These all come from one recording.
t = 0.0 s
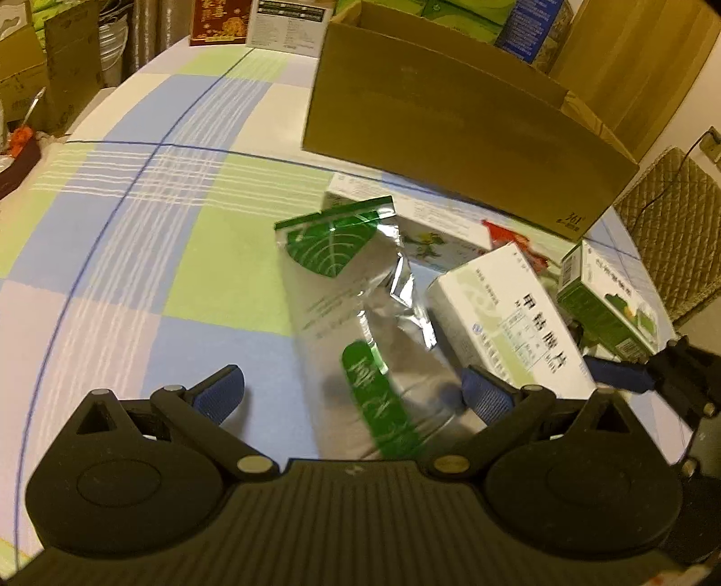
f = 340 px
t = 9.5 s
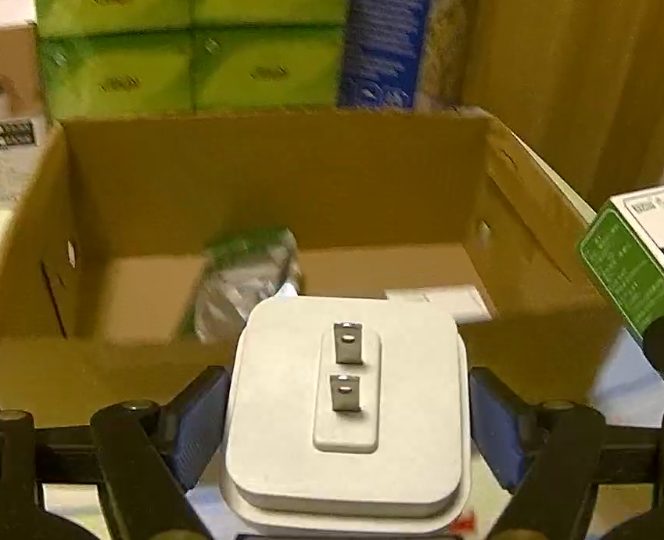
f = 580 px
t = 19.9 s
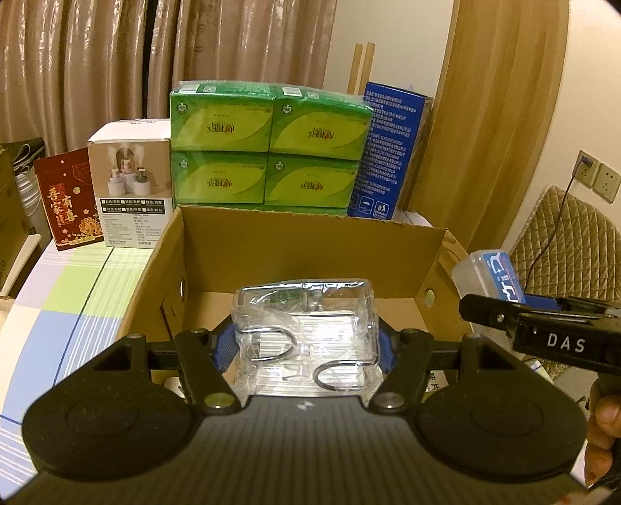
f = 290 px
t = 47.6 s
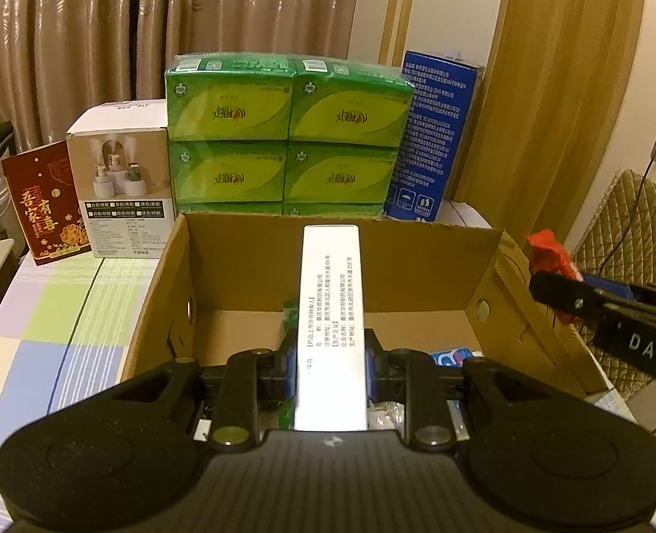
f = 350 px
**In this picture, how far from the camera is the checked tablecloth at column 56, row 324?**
About 316 mm from the camera.

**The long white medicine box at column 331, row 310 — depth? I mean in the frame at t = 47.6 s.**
Somewhere near 139 mm.

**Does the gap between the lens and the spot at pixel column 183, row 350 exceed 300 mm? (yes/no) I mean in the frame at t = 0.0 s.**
No.

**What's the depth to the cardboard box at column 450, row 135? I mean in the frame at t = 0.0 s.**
I'd say 269 mm.

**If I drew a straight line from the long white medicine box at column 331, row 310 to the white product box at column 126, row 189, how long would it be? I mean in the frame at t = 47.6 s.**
About 341 mm apart.

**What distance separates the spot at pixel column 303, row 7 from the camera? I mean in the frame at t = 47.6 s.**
Estimated at 985 mm.

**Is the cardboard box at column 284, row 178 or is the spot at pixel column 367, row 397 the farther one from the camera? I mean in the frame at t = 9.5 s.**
The cardboard box at column 284, row 178 lies farther out.

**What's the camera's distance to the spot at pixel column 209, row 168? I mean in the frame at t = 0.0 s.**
The spot at pixel column 209, row 168 sits about 262 mm away.

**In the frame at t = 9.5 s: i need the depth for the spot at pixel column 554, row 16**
About 704 mm from the camera.

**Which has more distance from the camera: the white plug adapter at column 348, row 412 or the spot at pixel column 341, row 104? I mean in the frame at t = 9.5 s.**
The spot at pixel column 341, row 104 is farther.

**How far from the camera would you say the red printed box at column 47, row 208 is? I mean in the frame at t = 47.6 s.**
The red printed box at column 47, row 208 sits about 332 mm away.

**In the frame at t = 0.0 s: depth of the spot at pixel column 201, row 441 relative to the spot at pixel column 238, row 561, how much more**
Roughly 32 mm farther from the camera.

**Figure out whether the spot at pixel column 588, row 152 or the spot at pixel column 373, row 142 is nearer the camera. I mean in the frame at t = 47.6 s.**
It looks like the spot at pixel column 373, row 142 is nearer.

